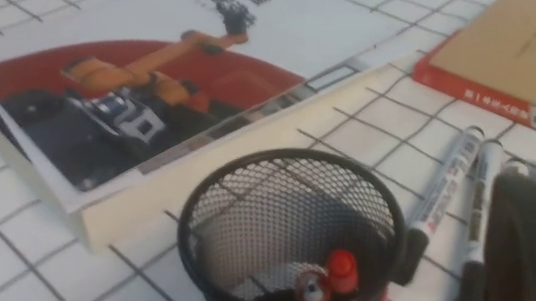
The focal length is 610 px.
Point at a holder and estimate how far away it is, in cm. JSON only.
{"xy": [220, 232], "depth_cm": 27.1}
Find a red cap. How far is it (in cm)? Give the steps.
Position in the image: (341, 270)
Opposite edges: (341, 248), (345, 293)
Span in the image = √((345 - 341)² + (293 - 248)²) = 45 px
Actual span ≈ 1.8 cm
Depth = focal length × actual span / span in the image = 610 × 1.8 / 45 = 24.4 cm
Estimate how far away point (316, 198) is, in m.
0.285
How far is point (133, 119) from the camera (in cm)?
40.6
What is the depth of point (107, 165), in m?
0.369
